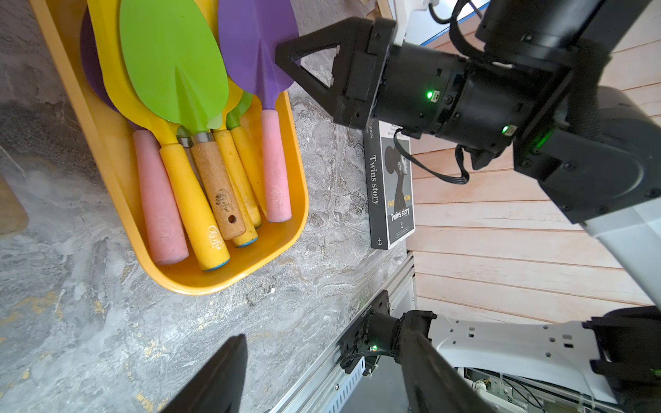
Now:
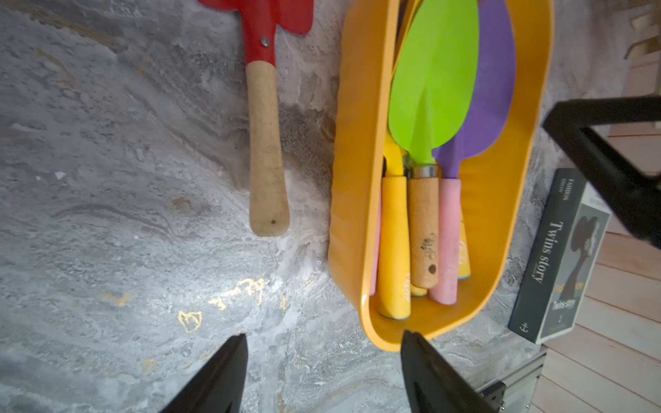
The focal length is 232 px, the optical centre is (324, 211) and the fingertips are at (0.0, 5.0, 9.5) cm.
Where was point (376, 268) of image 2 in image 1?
[182, 233]
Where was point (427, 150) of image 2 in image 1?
[197, 119]
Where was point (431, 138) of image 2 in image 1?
[204, 108]
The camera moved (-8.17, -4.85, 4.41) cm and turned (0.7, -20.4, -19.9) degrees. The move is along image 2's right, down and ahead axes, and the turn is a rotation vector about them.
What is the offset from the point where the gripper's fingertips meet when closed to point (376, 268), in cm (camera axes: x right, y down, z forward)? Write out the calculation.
Match in image 1: (182, 233)
Lens distortion: small
Corrected for the turn = (182, 233) rotated by (-0.7, 20.4, 19.9) degrees = (278, 203)
Parallax in x = 278 - 376 = -98 px
Pixels from centre = 278 - 324 = -46 px
Depth = (focal length × move right - pixels from centre × move ahead) / parallax = (232 × (-8.17) - (-46) × 4.41) / (-98) = (-1895.44 - (-202.86)) / (-98) = -1692.58 / (-98) = 17.3 cm
Right of the camera ≈ 3.9 cm
Down from the camera ≈ 4.0 cm
From the fingertips = (right, down, depth) - fingertips = (3.9, 4.0, 17.3) - (0.0, 5.0, 9.5) = (3.9, -1.0, 7.8) cm
Would closing now pinch that exact spot? no
